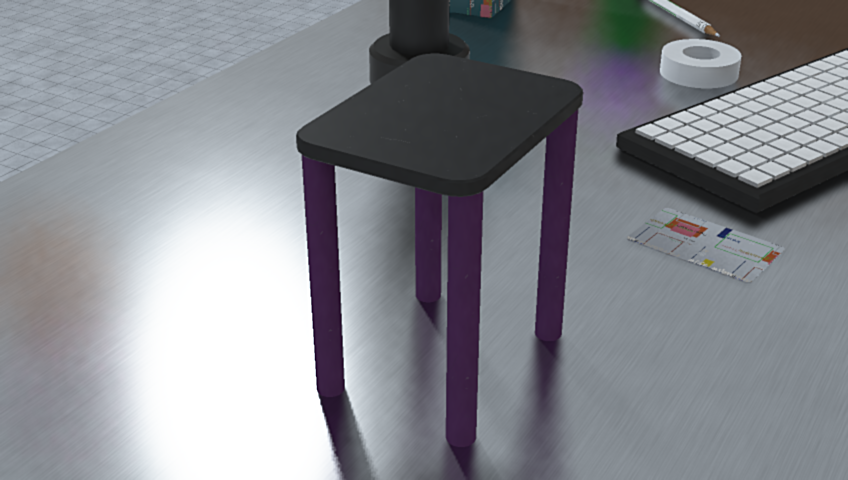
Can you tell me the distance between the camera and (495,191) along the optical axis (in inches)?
30.94

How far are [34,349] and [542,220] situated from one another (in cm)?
28.9

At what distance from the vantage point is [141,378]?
0.602 m

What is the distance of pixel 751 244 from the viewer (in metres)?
0.721

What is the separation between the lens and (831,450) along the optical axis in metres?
0.552

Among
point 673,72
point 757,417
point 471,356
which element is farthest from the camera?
point 673,72

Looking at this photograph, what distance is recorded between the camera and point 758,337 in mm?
634

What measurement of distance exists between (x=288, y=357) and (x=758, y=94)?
470mm

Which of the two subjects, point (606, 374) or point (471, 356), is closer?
point (471, 356)

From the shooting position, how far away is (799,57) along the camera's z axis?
1006 millimetres

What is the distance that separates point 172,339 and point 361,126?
0.190 meters

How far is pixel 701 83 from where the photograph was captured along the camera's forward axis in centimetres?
94.3

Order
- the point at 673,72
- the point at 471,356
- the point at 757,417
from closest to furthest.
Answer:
the point at 471,356
the point at 757,417
the point at 673,72

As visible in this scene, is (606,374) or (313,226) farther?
(606,374)

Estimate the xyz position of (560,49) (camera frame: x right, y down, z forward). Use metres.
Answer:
(0.124, -0.173, 1.023)

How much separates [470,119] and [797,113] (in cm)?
42.6

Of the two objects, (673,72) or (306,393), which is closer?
(306,393)

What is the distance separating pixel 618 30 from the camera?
106.6 cm

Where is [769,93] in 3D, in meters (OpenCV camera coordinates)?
(0.275, -0.117, 0.897)

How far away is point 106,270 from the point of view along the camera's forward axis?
69.6cm

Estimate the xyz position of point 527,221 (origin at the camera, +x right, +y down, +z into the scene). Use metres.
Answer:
(0.069, -0.012, 0.749)

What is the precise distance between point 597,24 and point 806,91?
24.7 cm

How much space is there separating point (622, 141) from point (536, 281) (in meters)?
0.197
